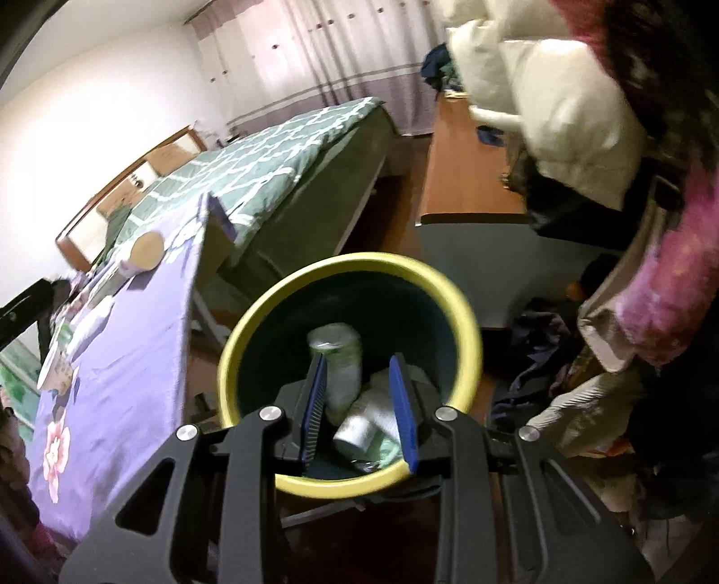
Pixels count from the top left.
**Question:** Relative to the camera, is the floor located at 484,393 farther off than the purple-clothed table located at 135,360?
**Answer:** yes

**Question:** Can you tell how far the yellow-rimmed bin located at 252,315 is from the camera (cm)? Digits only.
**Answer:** 28.0

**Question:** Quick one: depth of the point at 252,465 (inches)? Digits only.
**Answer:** 2.2

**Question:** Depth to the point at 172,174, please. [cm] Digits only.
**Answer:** 194.7

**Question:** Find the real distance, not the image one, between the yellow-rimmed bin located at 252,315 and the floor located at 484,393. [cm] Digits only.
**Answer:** 73.8

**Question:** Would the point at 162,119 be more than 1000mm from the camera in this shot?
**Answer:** yes

